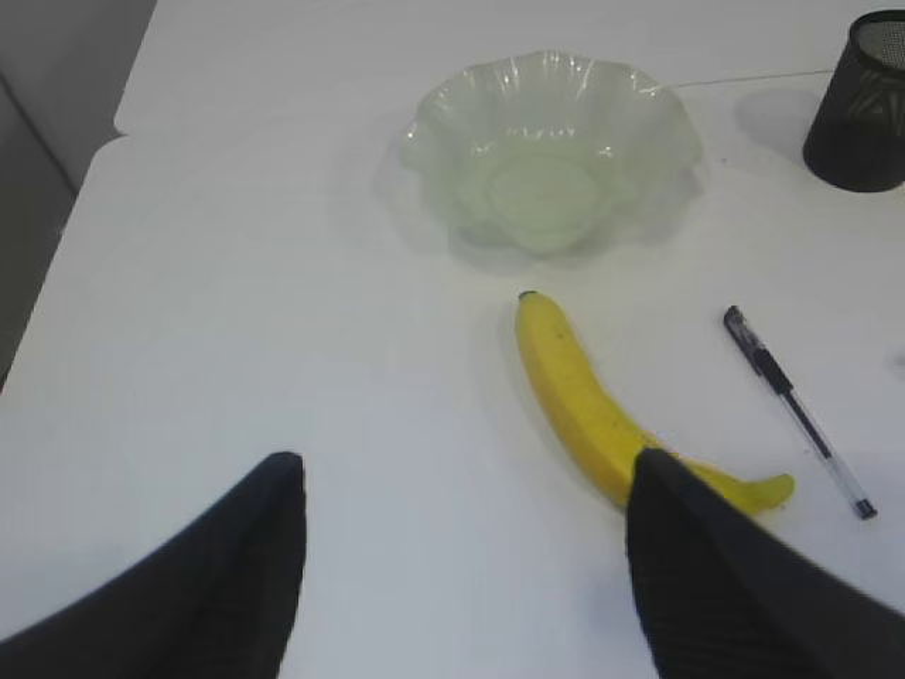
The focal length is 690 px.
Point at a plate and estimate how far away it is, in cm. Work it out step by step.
Position in the image: (424, 140)
Opposite edges: (420, 182), (691, 124)
Size in the image = sqrt((691 - 420)**2 + (182 - 124)**2) = 277 px
True size ~ 20.6 cm
Distance from the camera = focal length * true size / size in the image = 690 * 20.6 / 277 = 51.3 cm
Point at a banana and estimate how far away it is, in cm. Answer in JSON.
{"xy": [580, 396], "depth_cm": 39.7}
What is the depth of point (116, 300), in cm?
51.3
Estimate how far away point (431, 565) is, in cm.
38.1
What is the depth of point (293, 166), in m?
0.592
